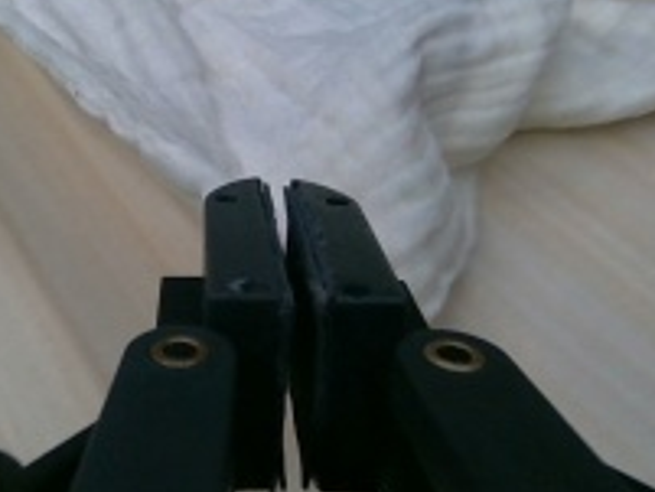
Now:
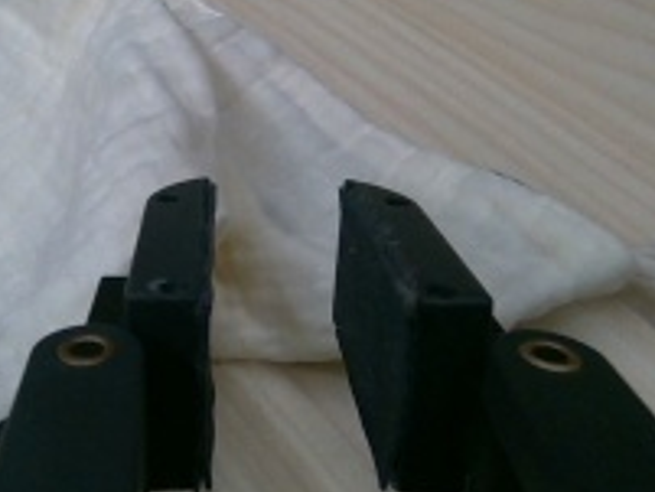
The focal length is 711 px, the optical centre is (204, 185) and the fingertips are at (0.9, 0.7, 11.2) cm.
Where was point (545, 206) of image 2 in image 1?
out of view
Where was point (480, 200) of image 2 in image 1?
[643, 21]
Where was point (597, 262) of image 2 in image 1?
out of view
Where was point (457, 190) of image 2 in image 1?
[621, 18]
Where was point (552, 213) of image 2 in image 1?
out of view
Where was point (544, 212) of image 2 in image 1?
out of view
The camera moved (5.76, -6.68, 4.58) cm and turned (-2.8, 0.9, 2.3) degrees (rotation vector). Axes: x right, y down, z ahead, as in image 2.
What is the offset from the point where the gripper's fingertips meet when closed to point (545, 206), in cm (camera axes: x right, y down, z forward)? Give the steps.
Match in image 1: out of view, so can't triangulate
Depth by eye ≈ 14.7 cm
Right of the camera = (x − centre x) × depth / focal length = (545 − 204) × 14.7 / 711 = 7.1 cm
Down from the camera = (y − centre y) × depth / focal length = (206 − 185) × 14.7 / 711 = 0.4 cm
From the fingertips = (right, down, depth) − fingertips = (7.1, 0.4, 14.7) − (0.9, 0.7, 11.2) = (6.2, -0.3, 3.5) cm
Between the fingers? no
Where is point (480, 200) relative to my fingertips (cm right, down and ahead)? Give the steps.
Match in image 1: (643, 21)
Lens distortion: small
Without the rotation = (643, 21) rotated by (2.8, -0.9, -2.3) degrees = (626, -32)
Disparity in y = -32 − 200 = -232 px
Pixels from centre = -32 − 185 = -217 px
Depth = (focal length × move down − pixels from centre × move ahead) / disparity = (711 × (-6.68) − (-217) × 4.58) / (-232) = (-4749.48 − (-993.86)) / (-232) = -3755.62 / (-232) = 16.2 cm
Right of the camera = (x − centre x) × depth / focal length = (480 − 204) × 16.2 / 711 = 6.3 cm
Down from the camera = (y − centre y) × depth / focal length = (200 − 185) × 16.2 / 711 = 0.3 cm
From the fingertips = (right, down, depth) − fingertips = (6.3, 0.3, 16.2) − (0.9, 0.7, 11.2) = (5.4, -0.4, 5.0) cm
Between the fingers? no
